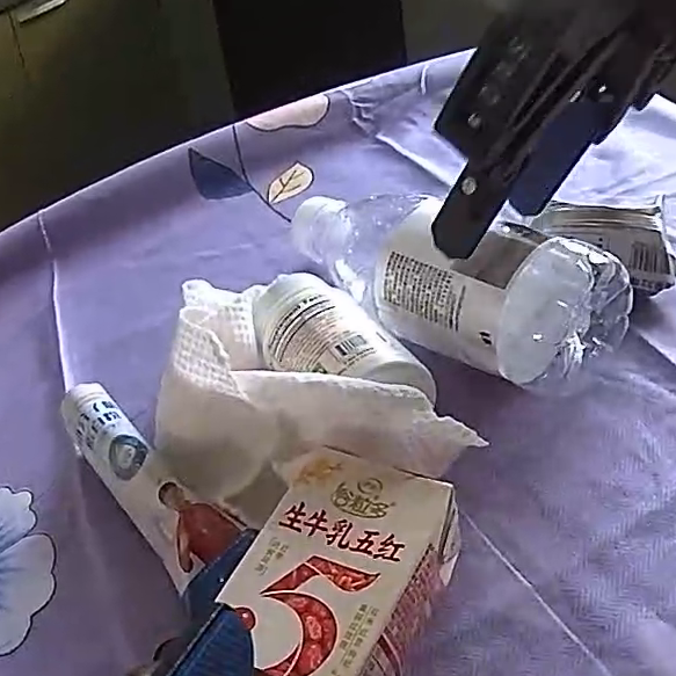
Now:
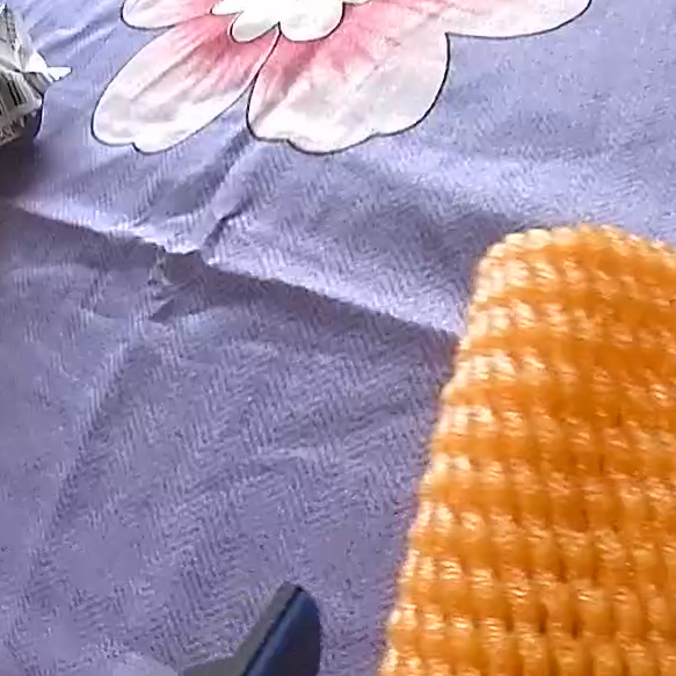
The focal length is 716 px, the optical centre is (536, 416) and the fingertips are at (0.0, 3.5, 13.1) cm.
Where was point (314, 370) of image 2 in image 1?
out of view
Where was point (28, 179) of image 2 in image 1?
[646, 321]
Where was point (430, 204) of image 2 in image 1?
out of view
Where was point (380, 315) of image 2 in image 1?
out of view
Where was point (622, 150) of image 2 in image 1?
out of view
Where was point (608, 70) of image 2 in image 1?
out of view
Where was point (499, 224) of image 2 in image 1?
out of view
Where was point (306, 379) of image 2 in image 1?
out of view
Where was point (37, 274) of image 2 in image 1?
[649, 386]
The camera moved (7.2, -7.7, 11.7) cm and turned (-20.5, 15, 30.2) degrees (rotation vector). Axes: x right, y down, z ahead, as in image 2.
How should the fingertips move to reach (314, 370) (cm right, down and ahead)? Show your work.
Same point in image 1: out of view, so can't triangulate
Depth ≈ 14.3 cm
Right of the camera ≈ -4.6 cm
Down from the camera ≈ -1.0 cm
Offset = (right, down, depth) - fingertips = (-4.6, -1.0, 14.3) - (0.0, 3.5, 13.1) = (-4.6, -4.5, 1.2) cm
Would the fingertips close on that exact spot? no
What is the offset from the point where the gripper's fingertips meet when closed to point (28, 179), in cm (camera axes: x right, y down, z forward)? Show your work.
Same point in image 1: (646, 321)
Lens distortion: too large to triangulate
Depth ≈ 17.2 cm
Right of the camera ≈ -15.8 cm
Down from the camera ≈ -7.4 cm
Offset = (right, down, depth) - fingertips = (-15.8, -7.4, 17.2) - (0.0, 3.5, 13.1) = (-15.8, -10.9, 4.1) cm
Would the fingertips close on that exact spot? no
